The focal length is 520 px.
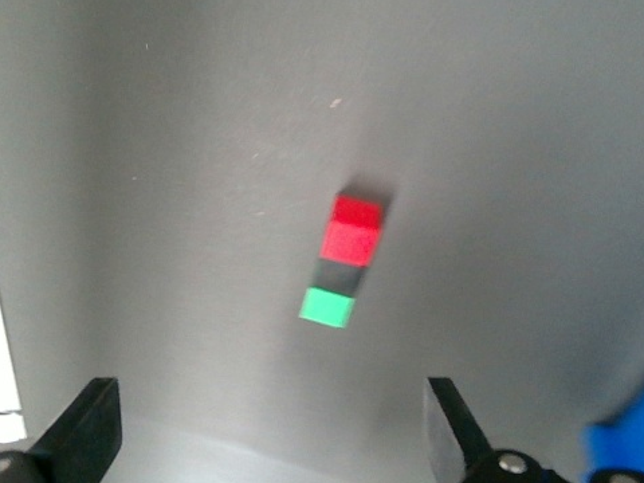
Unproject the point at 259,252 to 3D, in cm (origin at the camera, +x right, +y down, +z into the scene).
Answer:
(-5.5, 1.0, 45.2)

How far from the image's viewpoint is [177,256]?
1.542 feet

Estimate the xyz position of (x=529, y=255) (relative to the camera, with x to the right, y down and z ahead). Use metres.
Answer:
(0.161, 0.011, 0.413)

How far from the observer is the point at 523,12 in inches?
12.33

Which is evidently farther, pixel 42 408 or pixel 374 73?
pixel 42 408

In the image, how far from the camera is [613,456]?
0.482 metres

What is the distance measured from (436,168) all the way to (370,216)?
0.060 m

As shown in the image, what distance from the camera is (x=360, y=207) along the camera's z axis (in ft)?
1.312

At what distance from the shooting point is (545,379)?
1.596ft

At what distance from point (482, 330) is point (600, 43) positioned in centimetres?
25.0

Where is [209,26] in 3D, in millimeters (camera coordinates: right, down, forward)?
(-77, -148, 344)

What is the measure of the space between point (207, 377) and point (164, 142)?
277 millimetres

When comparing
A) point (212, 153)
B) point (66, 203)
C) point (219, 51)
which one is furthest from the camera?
point (66, 203)

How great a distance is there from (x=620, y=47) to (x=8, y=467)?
0.365 m

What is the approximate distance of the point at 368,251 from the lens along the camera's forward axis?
0.387m

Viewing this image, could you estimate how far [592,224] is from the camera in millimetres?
390

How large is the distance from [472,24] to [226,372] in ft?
1.341

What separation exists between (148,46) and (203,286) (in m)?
0.223

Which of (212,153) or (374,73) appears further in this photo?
(212,153)

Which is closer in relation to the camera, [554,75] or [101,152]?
[554,75]

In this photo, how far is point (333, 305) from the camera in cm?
43.6

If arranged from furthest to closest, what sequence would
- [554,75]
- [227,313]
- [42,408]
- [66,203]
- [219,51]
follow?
[42,408], [227,313], [66,203], [219,51], [554,75]

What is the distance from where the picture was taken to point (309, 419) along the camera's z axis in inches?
22.73
